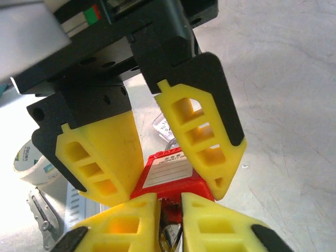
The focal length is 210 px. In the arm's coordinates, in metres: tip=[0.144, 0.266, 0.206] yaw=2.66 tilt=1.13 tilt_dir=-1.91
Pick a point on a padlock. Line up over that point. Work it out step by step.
Padlock: pixel (168, 176)
Spot straight below the gripper: (168, 204)
Error right in the picture ~ -0.001 m
Error up in the picture ~ 0.015 m
Picture right, in the arm's axes = (cos(yaw), sin(yaw)) = (cos(2.66), sin(2.66)) = (-0.886, 0.463)
Picture up, in the arm's axes = (-sin(yaw), cos(yaw)) = (-0.463, -0.886)
Move = error right * picture right + error up * picture up = -0.001 * (-0.886, 0.463) + 0.015 * (-0.463, -0.886) = (-0.006, -0.014) m
Goal = tip + move = (0.144, 0.266) + (-0.006, -0.014) = (0.138, 0.252) m
Distance to move = sqrt((-0.006)**2 + (-0.014)**2) = 0.015 m
Lined up already (within 0.02 m)? 0.015 < 0.02, so yes
